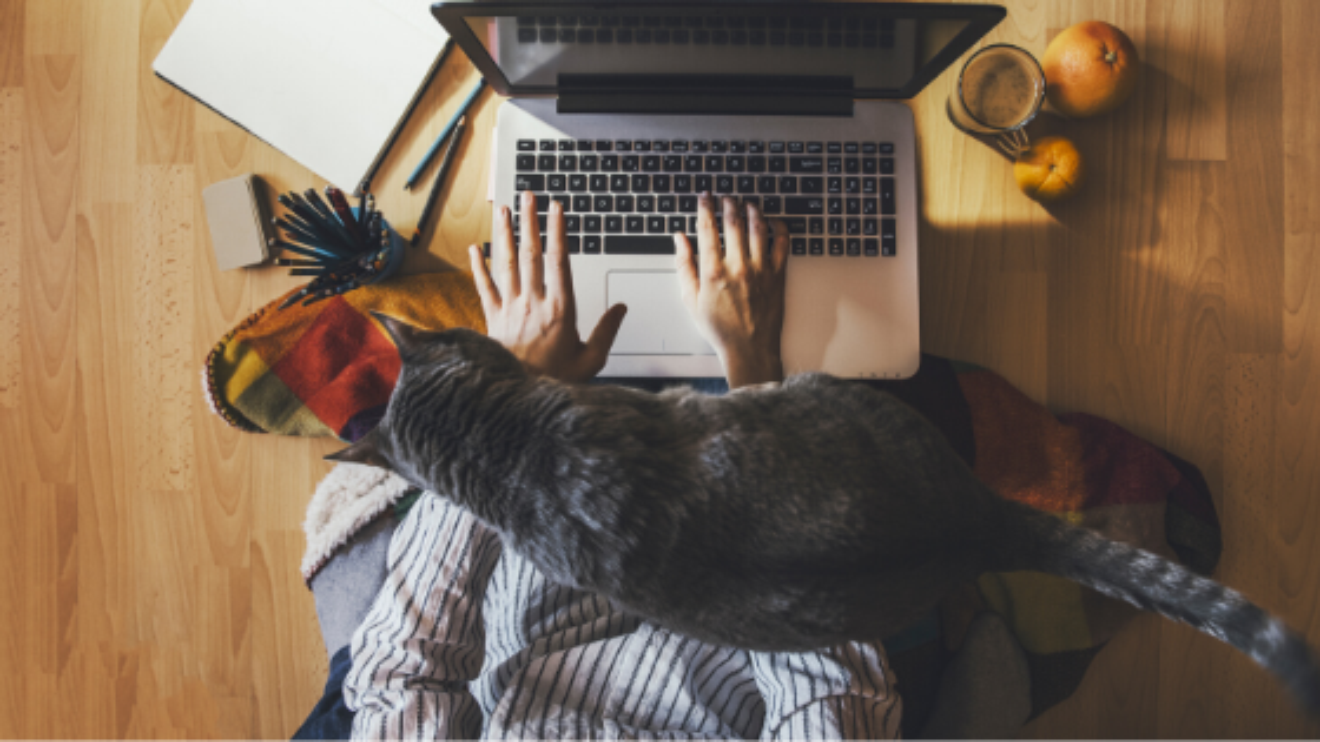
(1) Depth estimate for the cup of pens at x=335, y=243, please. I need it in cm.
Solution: From the lens, the cup of pens at x=335, y=243 is about 72.9 cm away.
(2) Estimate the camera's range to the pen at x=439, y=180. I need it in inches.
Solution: In camera coordinates, the pen at x=439, y=180 has a depth of 30.1 in.
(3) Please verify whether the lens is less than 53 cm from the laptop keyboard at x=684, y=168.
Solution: no
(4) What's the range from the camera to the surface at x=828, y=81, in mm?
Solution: The surface at x=828, y=81 sits 676 mm from the camera.
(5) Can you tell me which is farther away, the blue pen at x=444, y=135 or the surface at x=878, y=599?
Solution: As for the blue pen at x=444, y=135 and the surface at x=878, y=599, the farther away is the blue pen at x=444, y=135.
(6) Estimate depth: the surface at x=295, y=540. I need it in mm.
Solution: Relative to the camera, the surface at x=295, y=540 sits at a depth of 784 mm.
